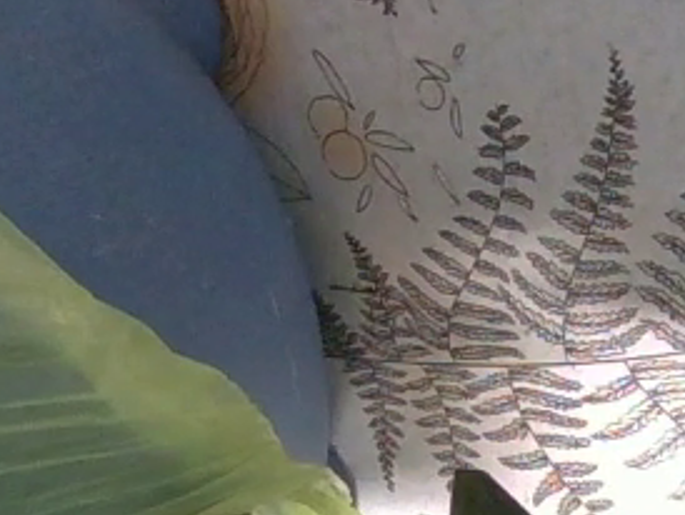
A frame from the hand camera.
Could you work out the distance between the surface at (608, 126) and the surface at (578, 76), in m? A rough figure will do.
~0.01 m
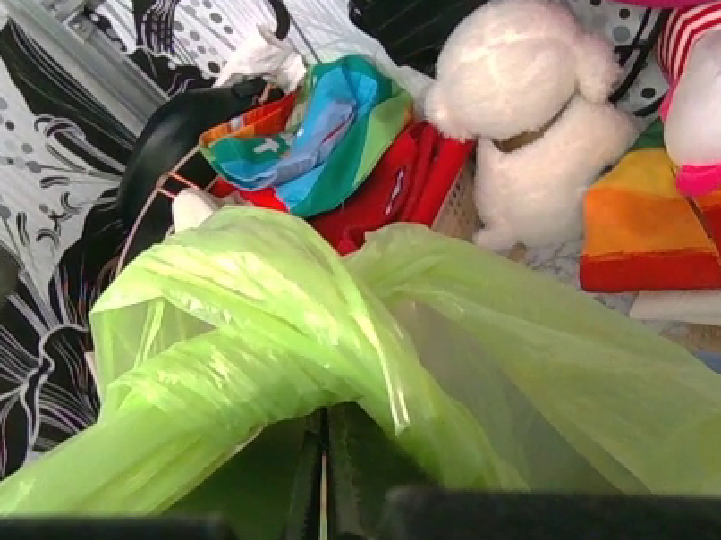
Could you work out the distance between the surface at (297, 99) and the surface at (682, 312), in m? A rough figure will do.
~0.44 m
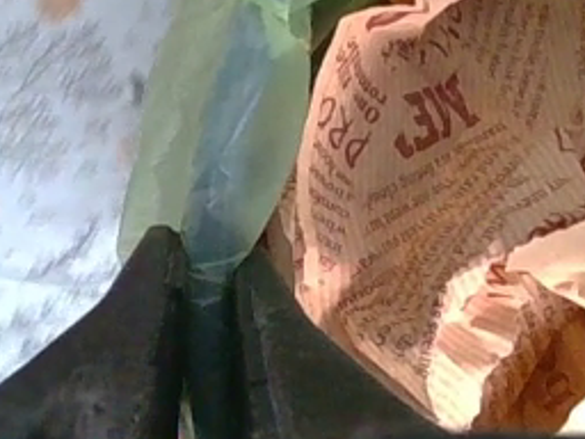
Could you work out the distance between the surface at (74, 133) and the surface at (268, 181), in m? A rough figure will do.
~0.31 m
